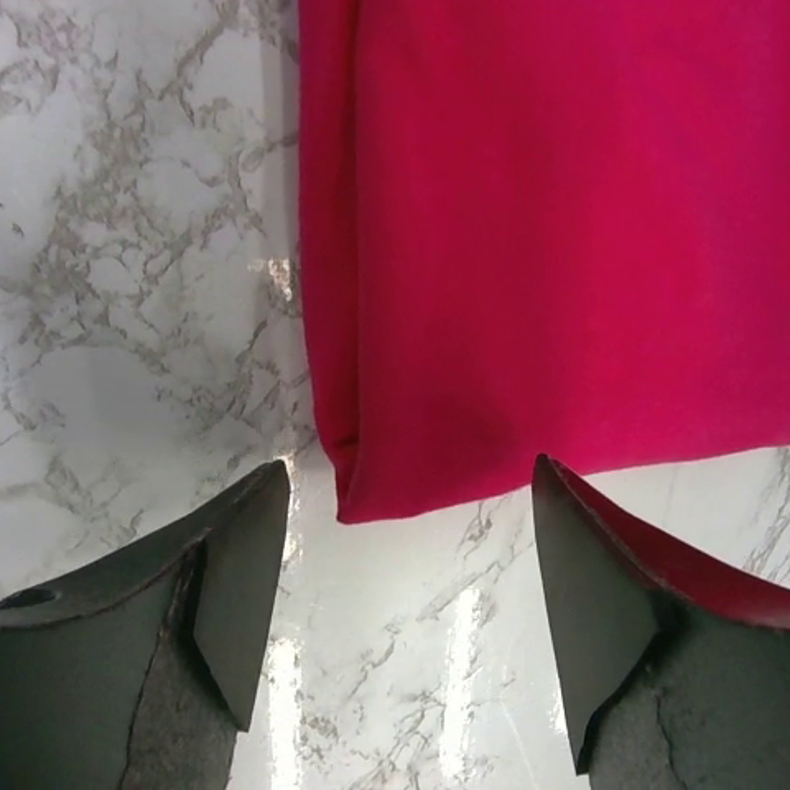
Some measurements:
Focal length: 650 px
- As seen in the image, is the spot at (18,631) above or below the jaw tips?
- The spot at (18,631) appears below the jaw tips in the image.
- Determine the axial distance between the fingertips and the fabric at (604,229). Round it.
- Measured along the approach axis, the fingertips are short of the fabric at (604,229) by 5 centimetres.
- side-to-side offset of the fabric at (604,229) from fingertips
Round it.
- The left-right offset of the fabric at (604,229) with respect to the end effector is 5 centimetres to the right.
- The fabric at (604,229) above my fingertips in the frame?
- Yes.
